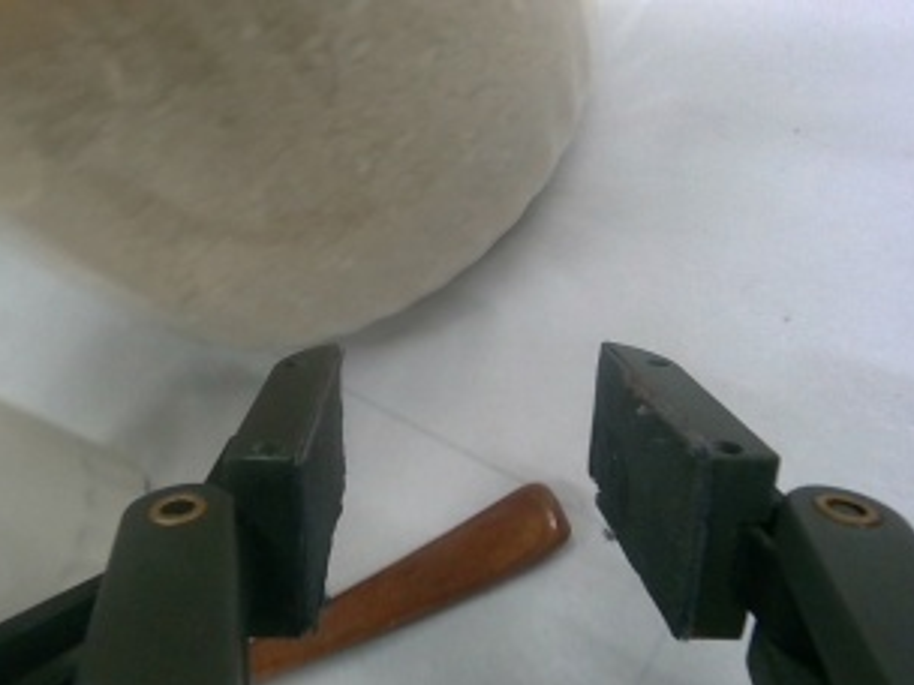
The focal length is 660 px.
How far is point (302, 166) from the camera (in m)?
0.12
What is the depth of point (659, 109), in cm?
18.5
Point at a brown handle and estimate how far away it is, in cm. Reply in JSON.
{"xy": [506, 539], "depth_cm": 14.4}
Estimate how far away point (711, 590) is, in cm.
7.4
